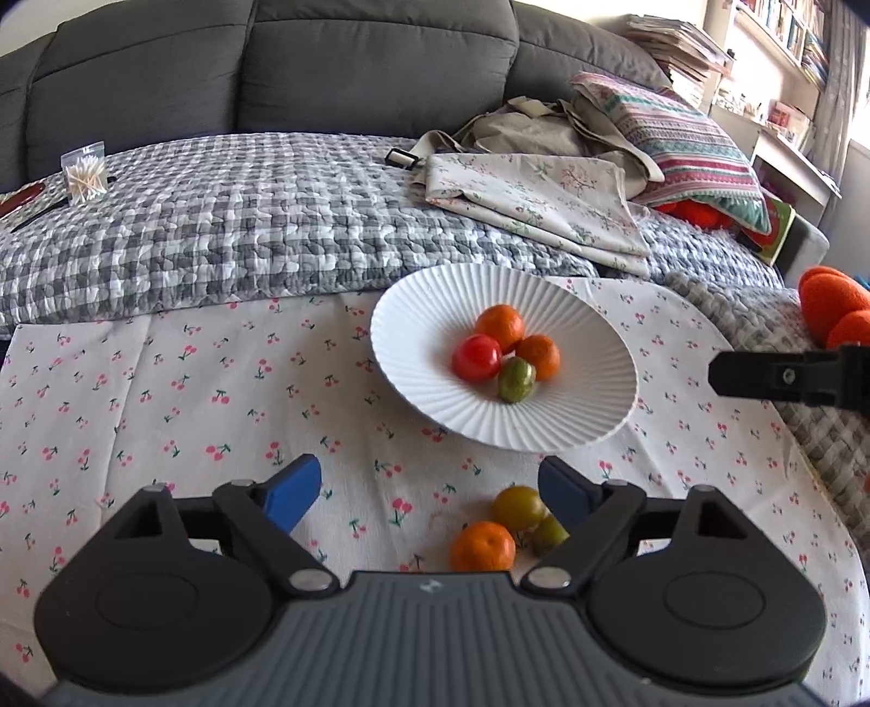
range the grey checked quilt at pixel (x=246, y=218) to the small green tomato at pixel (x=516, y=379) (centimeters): 30.2
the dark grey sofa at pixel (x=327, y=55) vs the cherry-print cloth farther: dark grey sofa
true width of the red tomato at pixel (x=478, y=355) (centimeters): 3.7
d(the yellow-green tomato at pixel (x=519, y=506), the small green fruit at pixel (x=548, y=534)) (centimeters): 2.5
